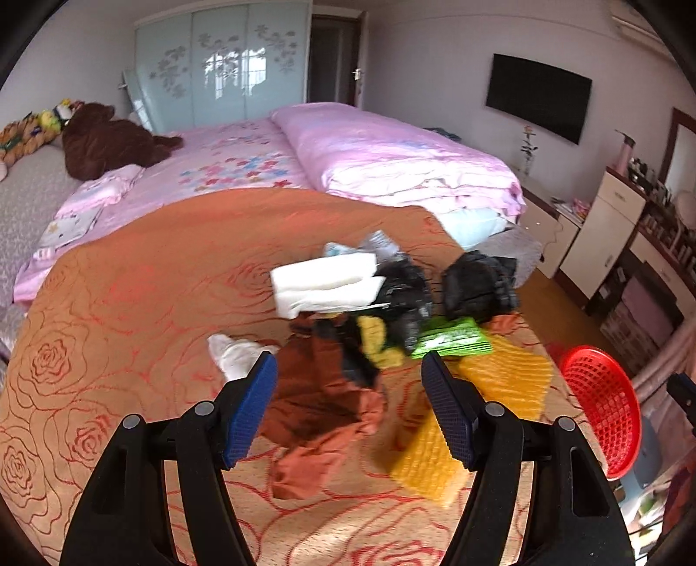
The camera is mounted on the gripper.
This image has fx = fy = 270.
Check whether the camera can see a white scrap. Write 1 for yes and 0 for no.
1

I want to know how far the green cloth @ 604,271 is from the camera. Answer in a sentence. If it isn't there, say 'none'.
none

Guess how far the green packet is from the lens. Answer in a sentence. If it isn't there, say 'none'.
The camera is 17.7cm from the green packet.

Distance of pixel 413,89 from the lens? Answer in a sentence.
The depth is 245.1cm.

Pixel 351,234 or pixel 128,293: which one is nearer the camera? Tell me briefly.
Pixel 128,293, by the look of it.

